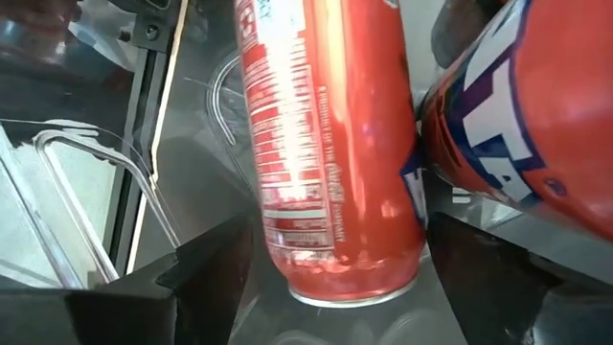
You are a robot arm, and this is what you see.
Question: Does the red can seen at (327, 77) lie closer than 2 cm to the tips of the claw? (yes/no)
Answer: no

